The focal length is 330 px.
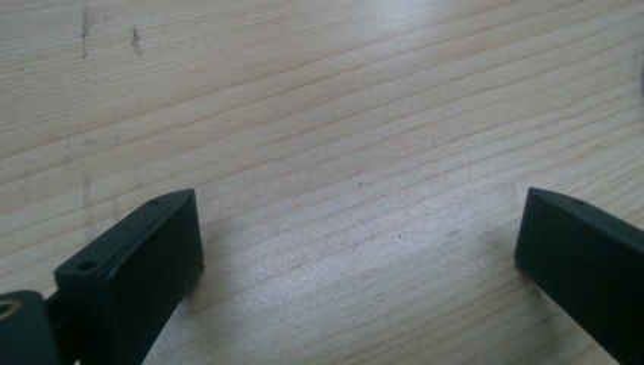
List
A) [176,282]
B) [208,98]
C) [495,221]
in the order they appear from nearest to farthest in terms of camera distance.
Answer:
[176,282], [495,221], [208,98]

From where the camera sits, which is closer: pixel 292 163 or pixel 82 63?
pixel 292 163

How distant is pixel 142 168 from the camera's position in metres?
0.114

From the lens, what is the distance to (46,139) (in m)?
0.119

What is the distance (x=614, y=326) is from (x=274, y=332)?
3.04 inches

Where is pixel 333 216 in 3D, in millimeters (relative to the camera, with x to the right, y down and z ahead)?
(4, 11, 106)

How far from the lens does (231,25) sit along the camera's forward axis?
14.4cm

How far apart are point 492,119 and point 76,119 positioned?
0.510 ft

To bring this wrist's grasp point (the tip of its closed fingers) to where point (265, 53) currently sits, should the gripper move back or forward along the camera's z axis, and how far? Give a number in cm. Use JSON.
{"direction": "forward", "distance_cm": 2.2}

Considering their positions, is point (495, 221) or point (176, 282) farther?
point (495, 221)

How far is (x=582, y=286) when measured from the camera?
6.9cm

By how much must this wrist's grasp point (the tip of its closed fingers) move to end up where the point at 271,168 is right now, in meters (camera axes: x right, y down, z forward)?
(-0.027, -0.013, 0.000)

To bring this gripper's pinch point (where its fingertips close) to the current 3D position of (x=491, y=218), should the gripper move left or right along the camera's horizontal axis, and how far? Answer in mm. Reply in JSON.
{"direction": "right", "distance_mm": 45}

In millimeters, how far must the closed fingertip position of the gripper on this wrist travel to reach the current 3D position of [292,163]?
24

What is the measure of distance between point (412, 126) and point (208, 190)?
7.5cm

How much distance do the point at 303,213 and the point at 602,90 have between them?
12.5 cm

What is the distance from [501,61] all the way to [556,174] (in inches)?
2.04

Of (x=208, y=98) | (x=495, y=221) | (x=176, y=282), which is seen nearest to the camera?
(x=176, y=282)

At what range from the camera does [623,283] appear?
61 millimetres

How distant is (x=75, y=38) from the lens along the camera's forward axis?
5.54 inches

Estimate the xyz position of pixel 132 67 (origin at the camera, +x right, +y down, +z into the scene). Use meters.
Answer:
(-0.077, -0.047, 0.134)

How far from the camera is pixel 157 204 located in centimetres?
7.8

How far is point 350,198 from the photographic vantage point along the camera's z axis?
4.29 inches

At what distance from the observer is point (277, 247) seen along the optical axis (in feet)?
0.336

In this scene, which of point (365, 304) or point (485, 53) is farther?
point (485, 53)

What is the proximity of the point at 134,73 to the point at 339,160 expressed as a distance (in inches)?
3.58

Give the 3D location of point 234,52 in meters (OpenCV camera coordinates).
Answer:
(-0.036, -0.054, 0.137)
